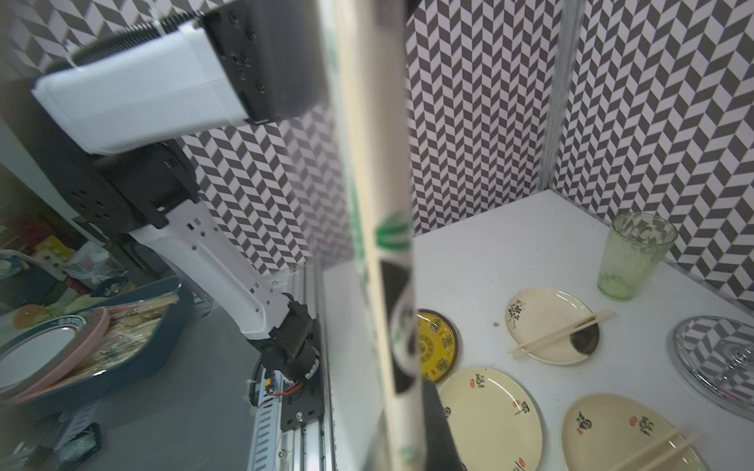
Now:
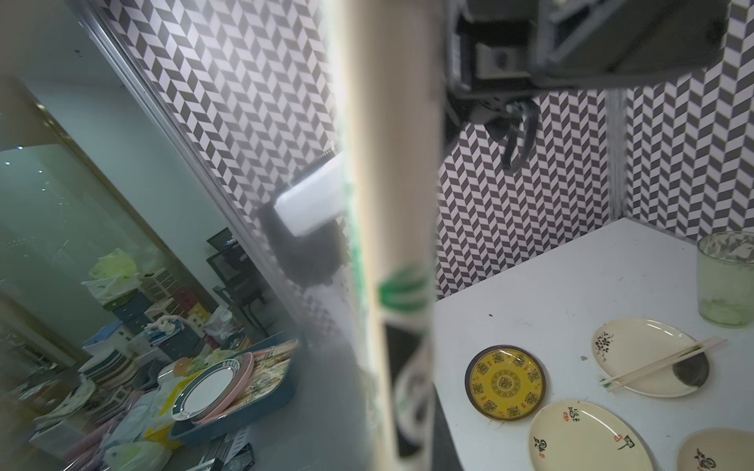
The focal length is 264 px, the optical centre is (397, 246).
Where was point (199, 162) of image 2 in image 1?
out of view
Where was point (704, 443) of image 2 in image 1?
[586, 406]
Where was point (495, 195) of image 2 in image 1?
[432, 145]
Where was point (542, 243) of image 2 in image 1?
[473, 206]
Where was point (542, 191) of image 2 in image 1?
[481, 149]
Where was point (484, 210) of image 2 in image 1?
[420, 160]
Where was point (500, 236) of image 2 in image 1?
[433, 192]
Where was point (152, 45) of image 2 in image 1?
out of view
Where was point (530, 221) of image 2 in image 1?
[465, 181]
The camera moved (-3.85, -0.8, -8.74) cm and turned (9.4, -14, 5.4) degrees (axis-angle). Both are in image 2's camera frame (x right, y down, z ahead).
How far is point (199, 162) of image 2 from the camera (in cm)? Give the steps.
Match in image 1: out of view, so can't triangulate
Depth by eye ≈ 58.7 cm
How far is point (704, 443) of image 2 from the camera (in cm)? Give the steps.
Match in image 1: (586, 406)
Lens distortion: small, but non-square pixels can throw off triangulation
Depth by eye ≈ 34.8 cm
